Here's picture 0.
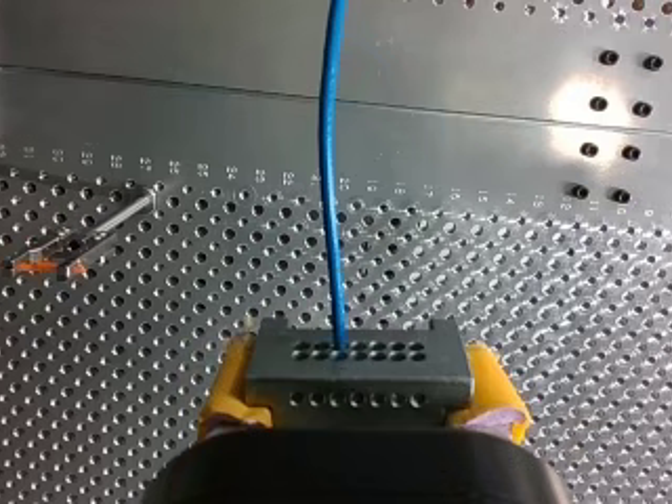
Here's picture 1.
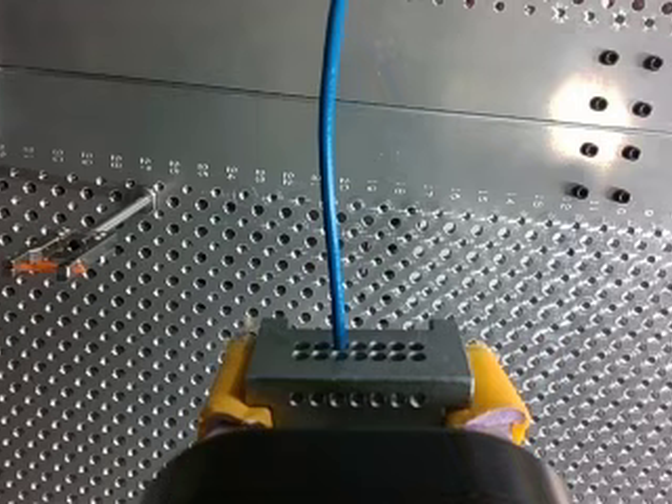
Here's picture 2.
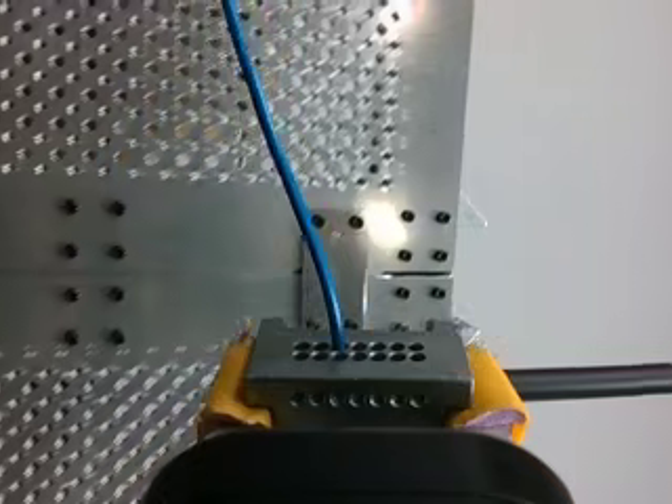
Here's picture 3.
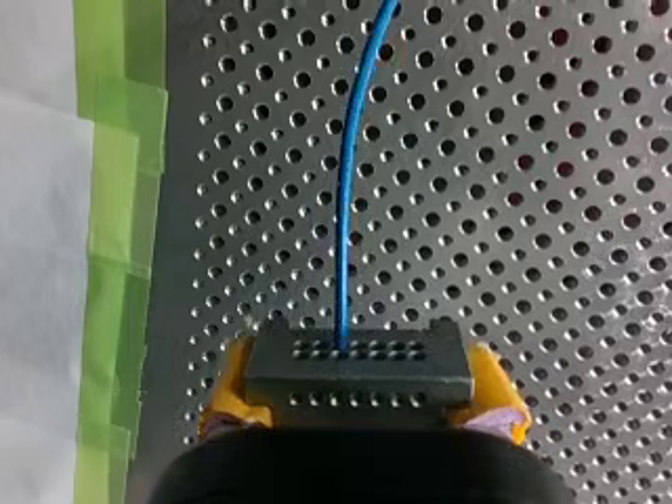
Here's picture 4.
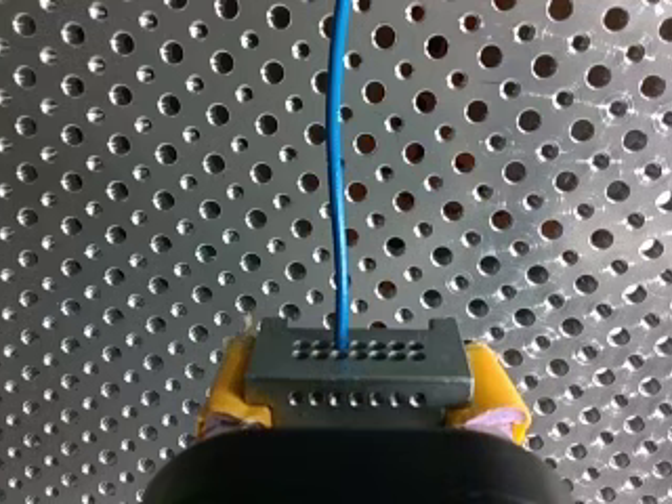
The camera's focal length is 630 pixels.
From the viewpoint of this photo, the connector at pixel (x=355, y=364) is 11 cm away.
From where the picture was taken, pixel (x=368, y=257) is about 27 cm away.
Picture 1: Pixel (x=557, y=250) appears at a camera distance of 46 cm.
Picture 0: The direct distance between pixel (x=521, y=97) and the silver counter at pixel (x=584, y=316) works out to 17 cm.
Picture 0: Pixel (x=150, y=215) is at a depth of 46 cm.
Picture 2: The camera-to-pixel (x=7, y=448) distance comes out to 44 cm.
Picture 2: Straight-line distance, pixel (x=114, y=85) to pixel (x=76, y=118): 3 cm.
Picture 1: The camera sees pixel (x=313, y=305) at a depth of 48 cm.
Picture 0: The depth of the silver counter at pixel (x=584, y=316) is 48 cm.
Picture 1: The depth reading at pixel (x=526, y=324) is 48 cm.
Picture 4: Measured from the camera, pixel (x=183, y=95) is 26 cm away.
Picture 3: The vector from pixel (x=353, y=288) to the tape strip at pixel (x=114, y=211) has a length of 15 cm.
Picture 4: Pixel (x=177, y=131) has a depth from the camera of 26 cm.
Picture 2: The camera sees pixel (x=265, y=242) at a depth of 47 cm.
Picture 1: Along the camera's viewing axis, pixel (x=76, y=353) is 49 cm out.
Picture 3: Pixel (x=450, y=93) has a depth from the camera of 32 cm.
